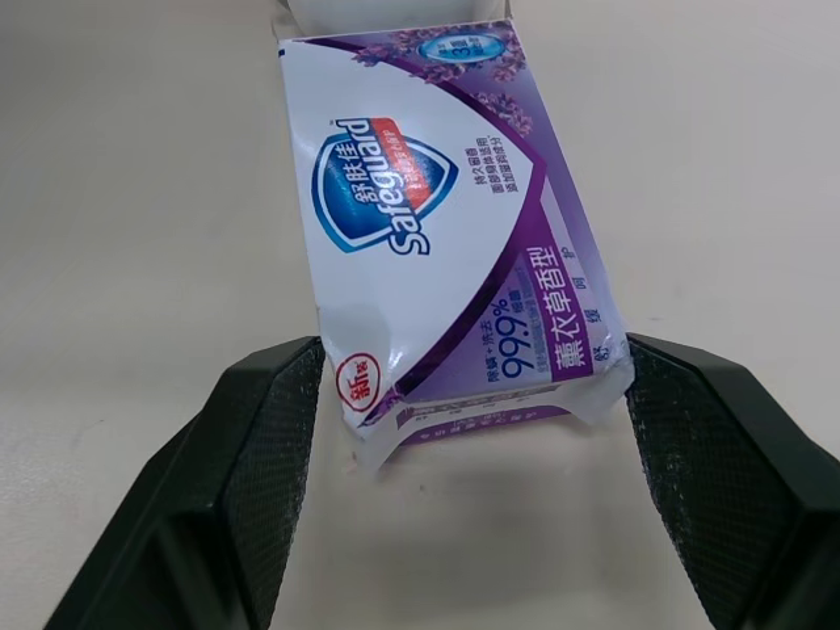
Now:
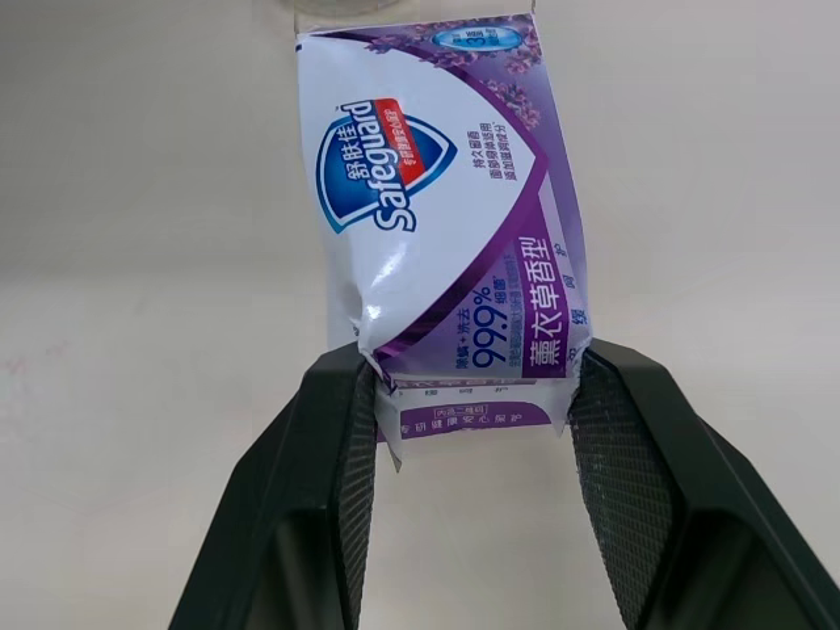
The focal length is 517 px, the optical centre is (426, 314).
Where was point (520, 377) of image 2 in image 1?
moved
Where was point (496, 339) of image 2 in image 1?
moved
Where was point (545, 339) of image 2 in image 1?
moved
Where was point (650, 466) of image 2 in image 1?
on the gripper
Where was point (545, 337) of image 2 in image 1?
moved
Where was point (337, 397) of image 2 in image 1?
on the gripper
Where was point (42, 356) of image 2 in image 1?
out of view
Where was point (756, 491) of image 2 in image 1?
on the gripper
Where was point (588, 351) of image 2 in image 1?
on the gripper
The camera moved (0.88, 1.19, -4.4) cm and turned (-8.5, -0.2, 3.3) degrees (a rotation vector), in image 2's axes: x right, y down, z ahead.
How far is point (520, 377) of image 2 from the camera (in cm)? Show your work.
Same point in image 1: it moved, so can't triangulate
Estimated depth ≈ 8.5 cm
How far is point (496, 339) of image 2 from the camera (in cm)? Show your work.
Same point in image 1: it moved, so can't triangulate
Estimated depth ≈ 8.3 cm
